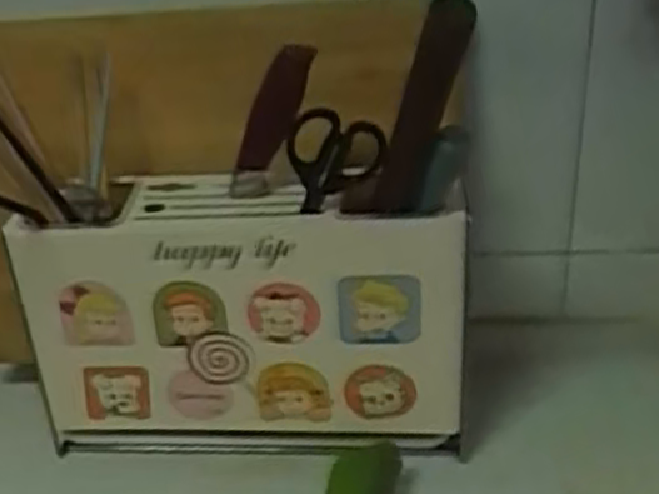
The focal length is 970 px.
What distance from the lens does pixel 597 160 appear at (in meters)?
0.901

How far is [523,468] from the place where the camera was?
79.3 centimetres

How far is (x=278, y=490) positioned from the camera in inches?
31.83

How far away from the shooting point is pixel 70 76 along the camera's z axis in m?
0.723

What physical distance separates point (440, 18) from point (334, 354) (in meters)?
0.292

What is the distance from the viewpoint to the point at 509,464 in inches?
31.80

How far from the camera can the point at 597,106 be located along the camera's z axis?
87.5 cm

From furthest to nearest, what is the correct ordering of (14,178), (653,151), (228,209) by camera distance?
(653,151), (228,209), (14,178)

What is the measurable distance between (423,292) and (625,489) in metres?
0.255

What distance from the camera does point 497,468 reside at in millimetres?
811

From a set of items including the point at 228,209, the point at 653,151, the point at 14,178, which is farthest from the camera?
the point at 653,151

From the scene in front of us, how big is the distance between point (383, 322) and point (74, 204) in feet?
0.833

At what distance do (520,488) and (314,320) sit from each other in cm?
21.0

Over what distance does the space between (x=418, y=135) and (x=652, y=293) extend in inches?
15.12

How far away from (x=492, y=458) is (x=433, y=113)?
0.321m

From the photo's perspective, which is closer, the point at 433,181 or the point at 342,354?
the point at 433,181

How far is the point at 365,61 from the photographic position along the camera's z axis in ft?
2.554

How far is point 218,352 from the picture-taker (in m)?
0.775

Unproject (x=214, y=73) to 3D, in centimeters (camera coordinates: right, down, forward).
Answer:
(-9.0, -13.5, 76.1)

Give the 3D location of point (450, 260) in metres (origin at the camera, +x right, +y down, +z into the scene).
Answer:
(0.088, 0.010, 0.721)

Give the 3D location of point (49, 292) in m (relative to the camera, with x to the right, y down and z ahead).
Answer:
(-0.222, 0.035, 0.757)

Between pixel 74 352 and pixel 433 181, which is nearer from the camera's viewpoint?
pixel 433 181

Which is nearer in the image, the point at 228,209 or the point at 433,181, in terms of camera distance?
the point at 433,181
